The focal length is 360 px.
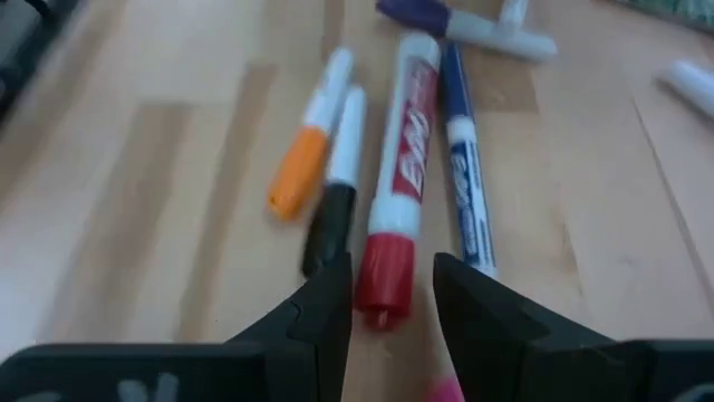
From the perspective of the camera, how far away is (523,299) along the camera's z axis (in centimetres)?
7.3

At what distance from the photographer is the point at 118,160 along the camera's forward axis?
14.6 centimetres

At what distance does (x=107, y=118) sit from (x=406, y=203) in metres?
0.14

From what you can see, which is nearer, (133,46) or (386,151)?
(386,151)

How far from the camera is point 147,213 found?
134mm

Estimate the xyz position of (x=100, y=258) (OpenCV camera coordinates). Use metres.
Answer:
(-0.090, 0.019, 0.126)

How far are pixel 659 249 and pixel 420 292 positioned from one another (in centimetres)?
8.7

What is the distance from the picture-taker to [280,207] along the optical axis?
126mm

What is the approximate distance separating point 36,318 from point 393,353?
0.378 feet

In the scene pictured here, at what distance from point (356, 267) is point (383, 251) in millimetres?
18

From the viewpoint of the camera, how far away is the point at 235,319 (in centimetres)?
11.6

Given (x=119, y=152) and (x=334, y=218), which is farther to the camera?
(x=119, y=152)

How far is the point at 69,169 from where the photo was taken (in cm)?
14.4

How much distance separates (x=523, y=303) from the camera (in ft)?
0.23

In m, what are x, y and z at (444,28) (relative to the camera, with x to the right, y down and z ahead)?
(0.041, -0.083, 0.172)

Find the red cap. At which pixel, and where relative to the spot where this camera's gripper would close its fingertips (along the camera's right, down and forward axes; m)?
[384, 274], offset (-0.003, 0.002, -0.003)

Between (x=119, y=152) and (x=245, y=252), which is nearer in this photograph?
(x=245, y=252)

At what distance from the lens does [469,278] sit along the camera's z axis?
0.09m
